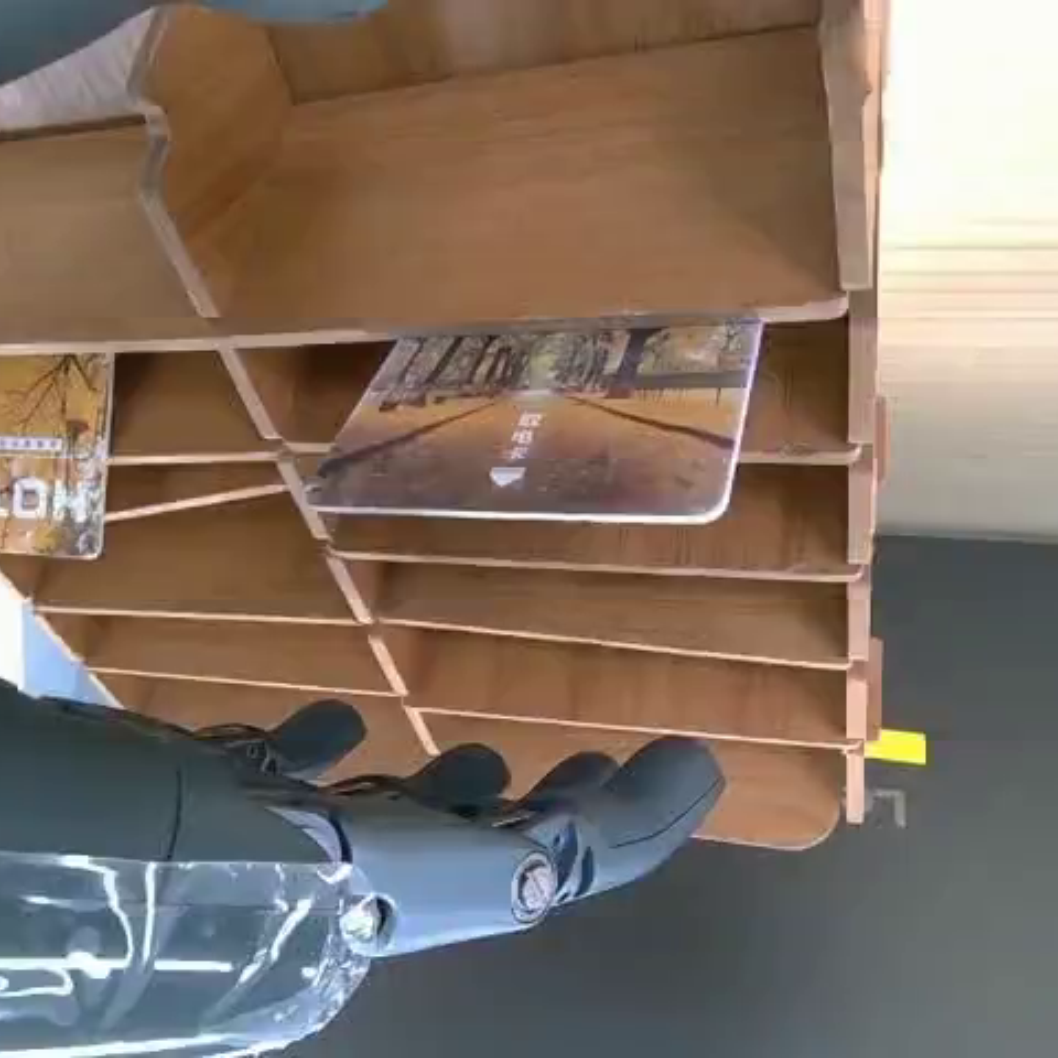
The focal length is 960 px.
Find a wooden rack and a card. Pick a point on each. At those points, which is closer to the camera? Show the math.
Wooden rack: pixel (452, 164), depth ~ 15.5 cm
Card: pixel (543, 424), depth ~ 12.1 cm
Depths: 12.1 < 15.5
Answer: card
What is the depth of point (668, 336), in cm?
12.8
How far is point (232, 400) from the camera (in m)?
0.183
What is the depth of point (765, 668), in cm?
19.8
